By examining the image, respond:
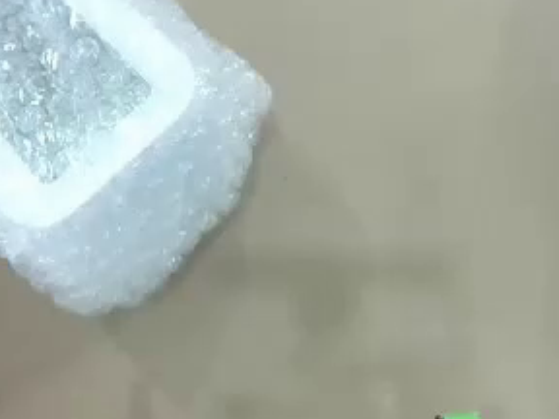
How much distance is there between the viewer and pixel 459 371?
0.238m

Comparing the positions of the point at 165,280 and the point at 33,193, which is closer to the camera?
the point at 33,193

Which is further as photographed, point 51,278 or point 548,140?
point 548,140

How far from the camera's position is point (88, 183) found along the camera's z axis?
184 millimetres

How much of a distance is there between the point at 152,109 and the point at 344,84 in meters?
0.092

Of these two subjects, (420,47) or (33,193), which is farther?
(420,47)

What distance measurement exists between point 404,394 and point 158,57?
0.460 feet

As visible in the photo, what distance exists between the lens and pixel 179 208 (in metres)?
0.202

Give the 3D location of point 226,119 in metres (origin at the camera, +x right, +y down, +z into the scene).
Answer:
(-0.015, -0.026, 0.198)

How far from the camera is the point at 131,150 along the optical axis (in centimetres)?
18.6

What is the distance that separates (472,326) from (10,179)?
0.526 ft

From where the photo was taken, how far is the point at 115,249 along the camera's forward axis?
19.3 cm

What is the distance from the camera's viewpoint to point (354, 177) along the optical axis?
0.252 meters

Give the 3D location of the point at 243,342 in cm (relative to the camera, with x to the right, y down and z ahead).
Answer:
(-1.2, 4.7, 24.6)

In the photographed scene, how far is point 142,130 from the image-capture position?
0.614ft

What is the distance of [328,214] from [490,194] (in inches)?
2.32

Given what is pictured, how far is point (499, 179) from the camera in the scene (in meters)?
0.247

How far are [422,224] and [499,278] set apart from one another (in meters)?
0.034

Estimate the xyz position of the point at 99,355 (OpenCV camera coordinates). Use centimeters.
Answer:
(-6.6, 5.4, 25.0)

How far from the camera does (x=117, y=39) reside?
0.648 ft

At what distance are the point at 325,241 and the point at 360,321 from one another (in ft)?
0.101
